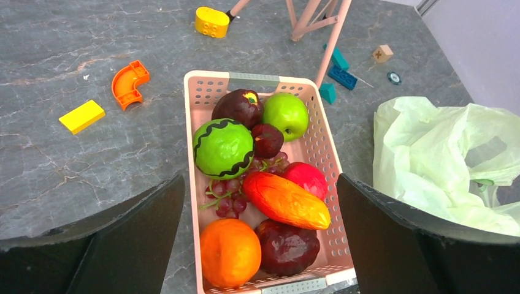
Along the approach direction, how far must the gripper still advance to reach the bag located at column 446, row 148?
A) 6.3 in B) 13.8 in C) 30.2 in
A
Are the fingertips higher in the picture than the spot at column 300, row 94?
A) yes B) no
B
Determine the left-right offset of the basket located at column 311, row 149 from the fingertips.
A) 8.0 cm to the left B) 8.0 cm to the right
B
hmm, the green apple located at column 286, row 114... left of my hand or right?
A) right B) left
A
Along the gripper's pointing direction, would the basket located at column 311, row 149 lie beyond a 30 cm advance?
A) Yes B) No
B
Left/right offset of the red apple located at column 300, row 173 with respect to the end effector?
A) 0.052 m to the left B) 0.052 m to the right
B
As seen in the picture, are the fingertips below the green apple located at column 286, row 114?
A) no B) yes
B
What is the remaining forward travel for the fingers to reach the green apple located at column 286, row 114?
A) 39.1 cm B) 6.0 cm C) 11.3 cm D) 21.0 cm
D
